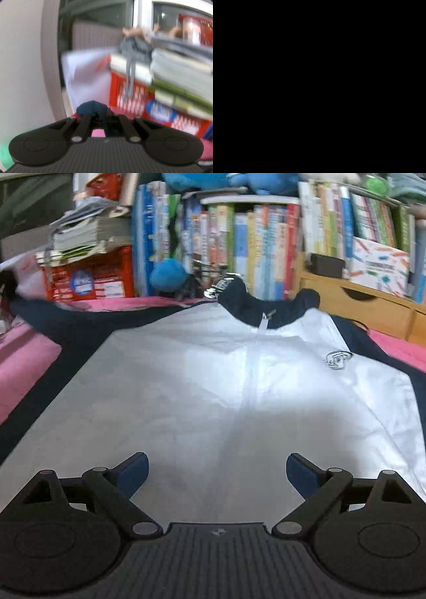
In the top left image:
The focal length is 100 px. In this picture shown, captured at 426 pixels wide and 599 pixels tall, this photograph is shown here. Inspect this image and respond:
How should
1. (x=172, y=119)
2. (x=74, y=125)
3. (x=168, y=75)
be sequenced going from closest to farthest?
(x=74, y=125), (x=168, y=75), (x=172, y=119)

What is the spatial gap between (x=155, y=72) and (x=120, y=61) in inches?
4.13

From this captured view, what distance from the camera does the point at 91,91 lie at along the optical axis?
0.258m

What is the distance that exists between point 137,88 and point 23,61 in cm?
28.8

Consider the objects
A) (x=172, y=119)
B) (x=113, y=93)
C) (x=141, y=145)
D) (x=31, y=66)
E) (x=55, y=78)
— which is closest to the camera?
(x=141, y=145)

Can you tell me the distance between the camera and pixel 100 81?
10.79 inches

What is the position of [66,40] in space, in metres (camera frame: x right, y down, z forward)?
(-0.080, -0.094, 0.177)

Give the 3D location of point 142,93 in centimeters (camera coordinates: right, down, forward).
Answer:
(10.9, 2.1, 28.5)

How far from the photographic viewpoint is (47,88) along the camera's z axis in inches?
6.23

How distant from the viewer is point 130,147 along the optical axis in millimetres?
51

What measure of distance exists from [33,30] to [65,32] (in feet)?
0.245

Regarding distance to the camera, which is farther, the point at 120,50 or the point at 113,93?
the point at 113,93

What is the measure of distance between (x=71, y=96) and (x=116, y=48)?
18.5 centimetres

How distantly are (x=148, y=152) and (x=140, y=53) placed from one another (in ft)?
0.788

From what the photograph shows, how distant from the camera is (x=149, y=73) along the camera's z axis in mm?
224

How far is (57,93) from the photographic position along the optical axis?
17.9 cm

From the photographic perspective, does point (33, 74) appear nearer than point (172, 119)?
Yes

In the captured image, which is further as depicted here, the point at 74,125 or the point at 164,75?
the point at 164,75

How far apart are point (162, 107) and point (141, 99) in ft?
0.232

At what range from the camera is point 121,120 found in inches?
3.55

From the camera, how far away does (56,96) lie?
6.94 inches

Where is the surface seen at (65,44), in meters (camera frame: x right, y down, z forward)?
(-0.082, -0.084, 0.178)

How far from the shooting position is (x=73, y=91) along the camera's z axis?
215mm
